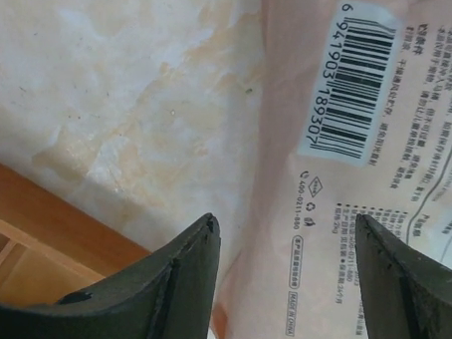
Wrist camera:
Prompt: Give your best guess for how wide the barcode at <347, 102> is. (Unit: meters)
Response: Maybe 0.029m.

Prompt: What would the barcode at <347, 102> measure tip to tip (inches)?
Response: Probably 2.7in.

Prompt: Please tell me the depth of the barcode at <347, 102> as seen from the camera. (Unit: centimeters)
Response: Looks like 17.2cm.

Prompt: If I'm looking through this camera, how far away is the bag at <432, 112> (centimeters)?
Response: I'd say 16.9cm.

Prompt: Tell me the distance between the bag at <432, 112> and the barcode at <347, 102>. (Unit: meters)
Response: They're about 0.037m apart.

